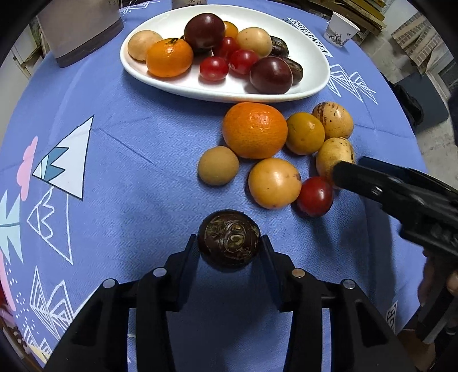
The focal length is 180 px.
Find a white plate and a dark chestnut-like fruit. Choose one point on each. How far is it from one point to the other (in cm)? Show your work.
White plate: at (315, 83), depth ≈ 14.5 cm
Dark chestnut-like fruit: at (229, 239), depth ≈ 10.8 cm
Offset across the image ≈ 17.4 cm
Depth offset = 14.5 − 10.8 = 3.7 cm
Straight-line distance = √(offset across the image² + depth offset²) = √(17.4² + 3.7²) = 17.8 cm
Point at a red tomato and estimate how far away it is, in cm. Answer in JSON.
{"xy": [315, 196], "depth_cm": 12.2}
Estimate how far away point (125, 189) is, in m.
0.126
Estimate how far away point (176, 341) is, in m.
0.106
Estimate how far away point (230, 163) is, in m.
0.119
